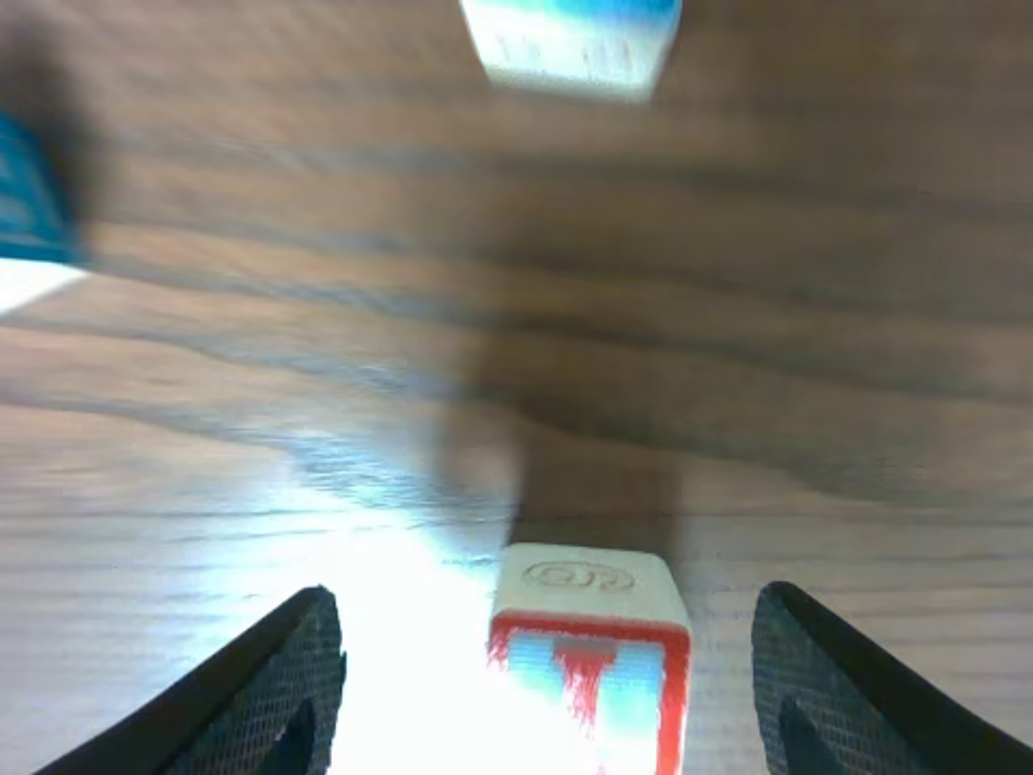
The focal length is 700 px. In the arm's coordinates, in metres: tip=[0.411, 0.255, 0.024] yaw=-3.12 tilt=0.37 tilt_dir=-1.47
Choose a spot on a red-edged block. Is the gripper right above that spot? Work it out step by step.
Red-edged block: at (590, 653)
Where the gripper would land: (537, 625)
Gap right in the picture ≈ 0.007 m
Gap up in the picture ≈ -0.004 m
Picture right, in the arm's axes = (cos(yaw), sin(yaw)) = (cos(-3.12), sin(-3.12)) = (-1.000, -0.022)
Picture up, in the arm's axes = (-sin(yaw), cos(yaw)) = (0.022, -1.000)
Move = gap right × picture right + gap up × picture up = 0.007 × (-1.000, -0.022) + (-0.004) × (0.022, -1.000) = (-0.007, 0.004) m
Target = tip + move = (0.411, 0.255) + (-0.007, 0.004) = (0.404, 0.259) m
Distance to move = √((-0.007)² + 0.004²) = 0.008 m
Lined up (within 0.02 m)? 0.008 < 0.02, so yes
